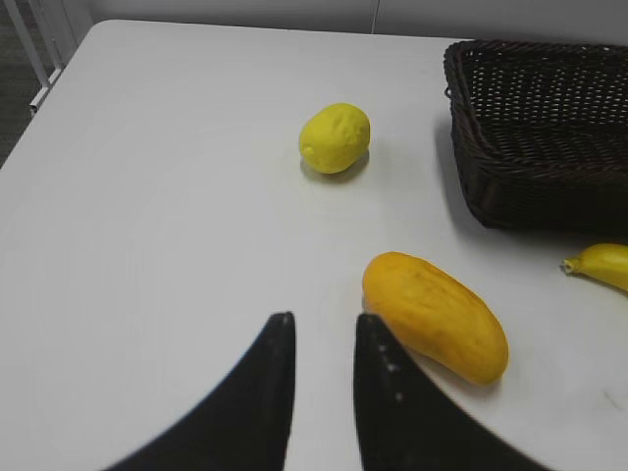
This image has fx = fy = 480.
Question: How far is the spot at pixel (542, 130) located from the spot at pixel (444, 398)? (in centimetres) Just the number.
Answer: 50.9

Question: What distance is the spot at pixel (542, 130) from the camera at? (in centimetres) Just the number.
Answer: 52.3

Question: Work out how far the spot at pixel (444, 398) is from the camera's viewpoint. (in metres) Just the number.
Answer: 0.082

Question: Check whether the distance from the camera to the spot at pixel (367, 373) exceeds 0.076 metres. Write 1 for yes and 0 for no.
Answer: 1

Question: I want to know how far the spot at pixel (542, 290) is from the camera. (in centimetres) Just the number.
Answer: 41.3

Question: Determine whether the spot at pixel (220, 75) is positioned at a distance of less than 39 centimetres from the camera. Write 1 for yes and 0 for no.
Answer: 0

